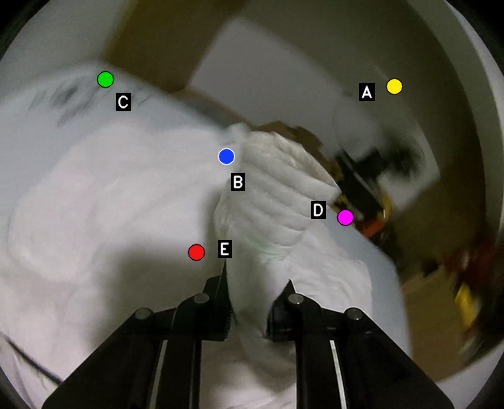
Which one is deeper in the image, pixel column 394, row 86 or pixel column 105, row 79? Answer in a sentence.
That's pixel column 394, row 86.

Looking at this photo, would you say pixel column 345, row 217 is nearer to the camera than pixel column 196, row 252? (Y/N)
N

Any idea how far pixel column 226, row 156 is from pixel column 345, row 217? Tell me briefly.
Estimated: 1.52 metres.

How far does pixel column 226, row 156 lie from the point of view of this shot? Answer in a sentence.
I'd say 0.30 metres.

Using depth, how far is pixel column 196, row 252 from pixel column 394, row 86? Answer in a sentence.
My estimate is 1.99 metres.

